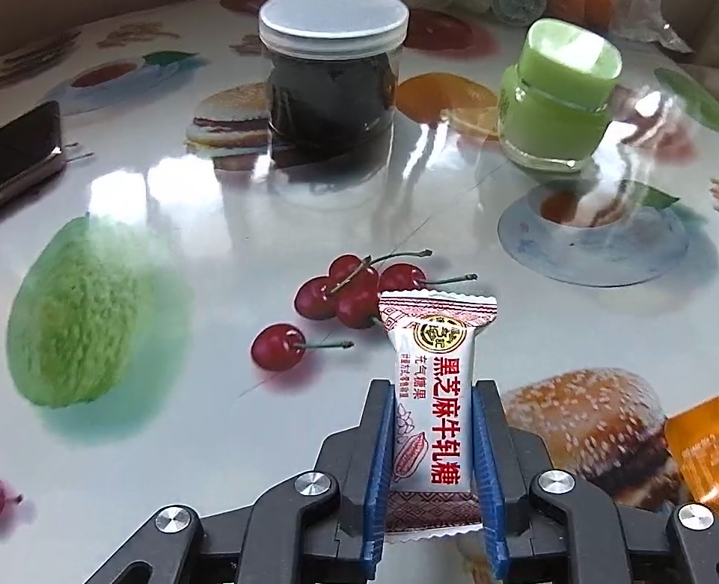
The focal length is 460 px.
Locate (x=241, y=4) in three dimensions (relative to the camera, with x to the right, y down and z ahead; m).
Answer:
(-0.106, -0.234, 0.319)

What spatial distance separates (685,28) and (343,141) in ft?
1.968

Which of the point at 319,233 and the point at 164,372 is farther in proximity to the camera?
the point at 319,233

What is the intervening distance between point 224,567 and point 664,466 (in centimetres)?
14.5

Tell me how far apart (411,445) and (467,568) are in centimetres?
4.7

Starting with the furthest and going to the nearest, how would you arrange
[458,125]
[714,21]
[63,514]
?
[714,21] → [458,125] → [63,514]

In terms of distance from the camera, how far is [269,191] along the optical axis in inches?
7.69

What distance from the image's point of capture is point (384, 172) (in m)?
0.204

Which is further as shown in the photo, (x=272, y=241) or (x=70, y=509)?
(x=272, y=241)

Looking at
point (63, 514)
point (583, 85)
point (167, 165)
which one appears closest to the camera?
point (63, 514)

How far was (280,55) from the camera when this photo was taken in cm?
18.3

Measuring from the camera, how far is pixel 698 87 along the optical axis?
0.296m

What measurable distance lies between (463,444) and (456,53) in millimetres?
267

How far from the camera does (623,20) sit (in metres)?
0.287

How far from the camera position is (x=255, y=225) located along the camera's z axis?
184 mm

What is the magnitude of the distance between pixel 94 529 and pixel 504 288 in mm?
171

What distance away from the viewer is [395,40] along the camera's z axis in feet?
0.598

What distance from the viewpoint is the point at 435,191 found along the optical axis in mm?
199

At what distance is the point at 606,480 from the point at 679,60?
645mm

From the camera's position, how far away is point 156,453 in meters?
0.131

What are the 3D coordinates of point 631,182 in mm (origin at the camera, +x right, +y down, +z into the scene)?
(146, -60, 213)

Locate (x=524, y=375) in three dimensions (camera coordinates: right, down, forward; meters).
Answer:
(0.056, 0.029, 0.150)

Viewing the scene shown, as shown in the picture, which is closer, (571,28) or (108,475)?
(108,475)
